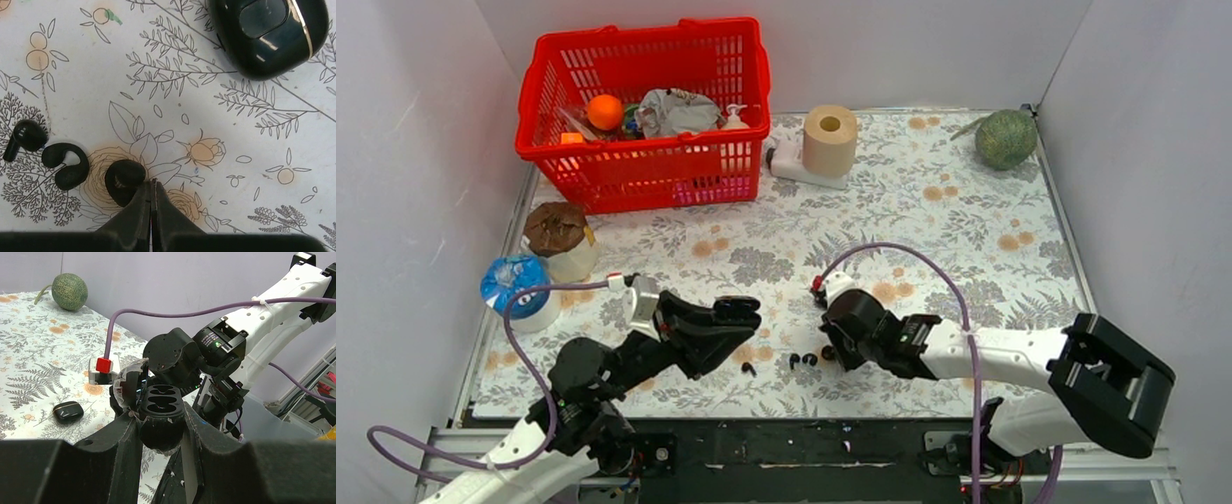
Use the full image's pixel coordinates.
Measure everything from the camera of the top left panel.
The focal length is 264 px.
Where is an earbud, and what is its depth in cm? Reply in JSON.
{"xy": [124, 178], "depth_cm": 14.7}
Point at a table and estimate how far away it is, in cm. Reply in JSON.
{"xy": [73, 78], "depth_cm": 14.3}
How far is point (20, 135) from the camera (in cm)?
13.9
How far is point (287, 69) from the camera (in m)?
0.12
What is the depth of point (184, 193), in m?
0.15
